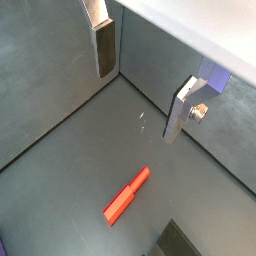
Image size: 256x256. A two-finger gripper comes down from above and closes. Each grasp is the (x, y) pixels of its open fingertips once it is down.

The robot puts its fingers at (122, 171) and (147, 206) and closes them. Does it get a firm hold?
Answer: Yes

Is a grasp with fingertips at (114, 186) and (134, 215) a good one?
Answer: Yes

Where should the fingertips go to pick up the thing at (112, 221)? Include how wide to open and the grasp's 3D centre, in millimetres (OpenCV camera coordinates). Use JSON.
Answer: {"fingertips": [[120, 183], [136, 206]], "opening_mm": 43, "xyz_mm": [6, 90, 284]}

